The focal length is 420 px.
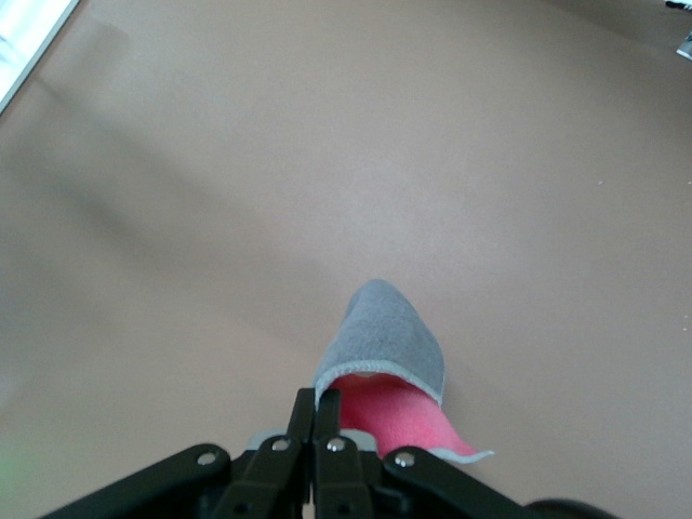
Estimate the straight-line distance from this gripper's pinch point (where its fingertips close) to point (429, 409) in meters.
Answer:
0.05

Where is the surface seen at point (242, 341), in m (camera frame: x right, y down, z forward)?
(-0.128, 0.096, 0.504)

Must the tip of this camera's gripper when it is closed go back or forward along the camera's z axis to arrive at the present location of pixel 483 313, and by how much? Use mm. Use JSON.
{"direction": "forward", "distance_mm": 302}

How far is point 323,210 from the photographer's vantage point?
1.673 feet

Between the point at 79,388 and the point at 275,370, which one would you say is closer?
the point at 275,370

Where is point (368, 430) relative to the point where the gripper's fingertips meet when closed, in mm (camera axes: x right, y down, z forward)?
(19, 8, 3)

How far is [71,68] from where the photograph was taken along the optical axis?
597 millimetres

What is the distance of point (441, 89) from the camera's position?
507mm

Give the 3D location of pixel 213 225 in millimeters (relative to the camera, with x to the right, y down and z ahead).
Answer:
(-171, -45, 530)

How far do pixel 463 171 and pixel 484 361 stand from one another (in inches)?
8.61

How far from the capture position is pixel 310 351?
1.605 ft

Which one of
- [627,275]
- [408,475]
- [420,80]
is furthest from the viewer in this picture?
[420,80]

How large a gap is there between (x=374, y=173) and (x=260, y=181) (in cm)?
14.5

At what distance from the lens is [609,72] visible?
47.9 centimetres

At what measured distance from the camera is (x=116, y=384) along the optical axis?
523 mm

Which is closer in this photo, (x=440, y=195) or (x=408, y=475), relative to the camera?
(x=408, y=475)

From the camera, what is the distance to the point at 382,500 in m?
0.11

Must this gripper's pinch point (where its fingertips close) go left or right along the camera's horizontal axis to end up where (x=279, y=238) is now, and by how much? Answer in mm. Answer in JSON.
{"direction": "left", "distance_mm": 74}

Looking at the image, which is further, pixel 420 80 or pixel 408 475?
pixel 420 80

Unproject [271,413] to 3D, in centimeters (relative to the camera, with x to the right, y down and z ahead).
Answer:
(-9.0, 17.8, 48.7)

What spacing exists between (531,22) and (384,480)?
565mm

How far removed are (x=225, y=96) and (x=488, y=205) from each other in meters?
0.37

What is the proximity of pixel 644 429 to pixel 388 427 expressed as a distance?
15.85 inches

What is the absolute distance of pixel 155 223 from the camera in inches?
21.38

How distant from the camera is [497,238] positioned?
474mm

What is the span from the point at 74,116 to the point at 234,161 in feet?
0.84

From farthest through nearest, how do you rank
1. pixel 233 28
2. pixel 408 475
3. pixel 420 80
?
pixel 233 28 → pixel 420 80 → pixel 408 475
